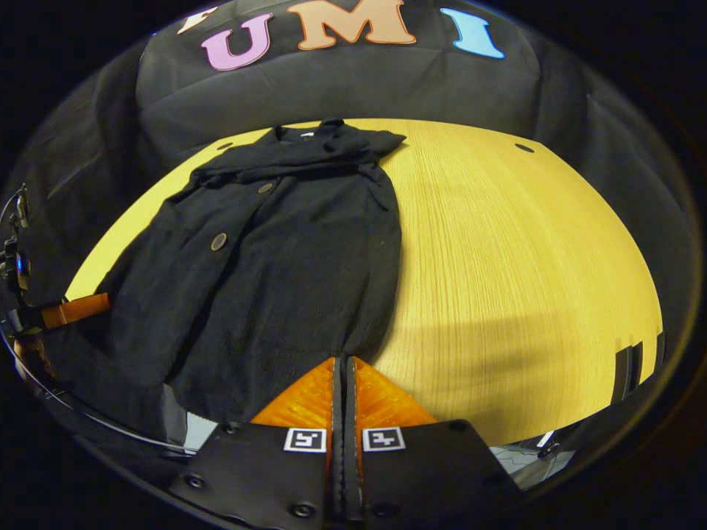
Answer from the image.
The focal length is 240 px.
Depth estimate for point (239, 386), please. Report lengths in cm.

12.5

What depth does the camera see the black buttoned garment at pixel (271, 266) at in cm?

19.2

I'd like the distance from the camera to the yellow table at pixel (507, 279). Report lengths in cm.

18.5

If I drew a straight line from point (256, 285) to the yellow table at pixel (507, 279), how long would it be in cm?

21.2

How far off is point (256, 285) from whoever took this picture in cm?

17.6

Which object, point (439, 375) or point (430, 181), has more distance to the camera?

point (430, 181)

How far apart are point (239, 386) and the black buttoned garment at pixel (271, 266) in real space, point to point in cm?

11.0

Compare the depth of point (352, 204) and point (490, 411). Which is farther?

point (352, 204)

